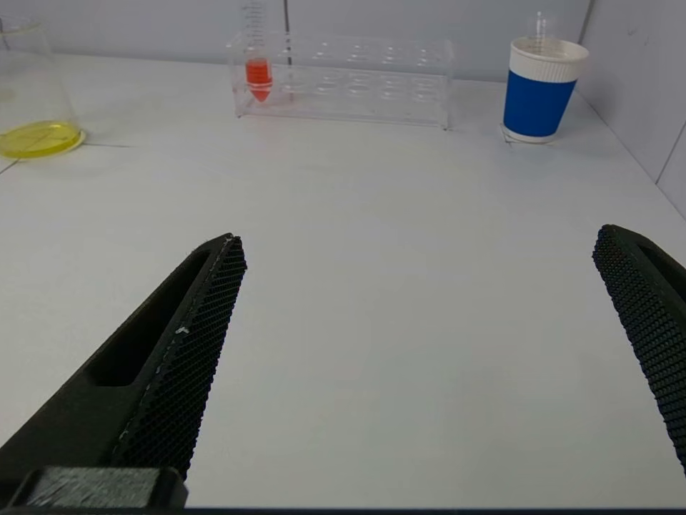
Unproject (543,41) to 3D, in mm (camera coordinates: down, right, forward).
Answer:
(-228, 211, 474)

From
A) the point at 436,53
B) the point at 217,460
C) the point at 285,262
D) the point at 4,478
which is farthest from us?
the point at 436,53

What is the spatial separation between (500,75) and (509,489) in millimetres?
594

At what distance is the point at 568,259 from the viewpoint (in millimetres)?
334

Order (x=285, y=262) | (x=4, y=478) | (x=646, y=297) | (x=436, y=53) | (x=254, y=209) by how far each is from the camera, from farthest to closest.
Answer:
(x=436, y=53)
(x=254, y=209)
(x=285, y=262)
(x=646, y=297)
(x=4, y=478)

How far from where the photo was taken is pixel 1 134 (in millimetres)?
433

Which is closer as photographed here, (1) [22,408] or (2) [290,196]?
(1) [22,408]

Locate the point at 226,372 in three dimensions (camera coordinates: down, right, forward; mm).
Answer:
(63, -63, 260)

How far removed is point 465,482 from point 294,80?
529 mm

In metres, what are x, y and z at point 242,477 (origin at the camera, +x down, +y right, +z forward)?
(0.100, -0.045, 0.213)

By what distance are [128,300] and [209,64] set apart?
480 millimetres

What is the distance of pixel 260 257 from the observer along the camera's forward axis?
13.24 inches

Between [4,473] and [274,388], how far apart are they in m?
0.19

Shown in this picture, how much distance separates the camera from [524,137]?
1.585 feet

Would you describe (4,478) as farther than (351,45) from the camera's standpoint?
No

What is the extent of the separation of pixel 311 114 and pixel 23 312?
1.125 ft

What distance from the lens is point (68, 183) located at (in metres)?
0.41

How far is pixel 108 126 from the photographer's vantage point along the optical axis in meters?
0.51

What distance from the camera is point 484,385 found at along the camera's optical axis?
0.25 metres

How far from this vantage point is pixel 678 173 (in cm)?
39.0

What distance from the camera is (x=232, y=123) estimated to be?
1.685 ft

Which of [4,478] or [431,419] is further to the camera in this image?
[431,419]

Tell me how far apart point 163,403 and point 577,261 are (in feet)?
1.06
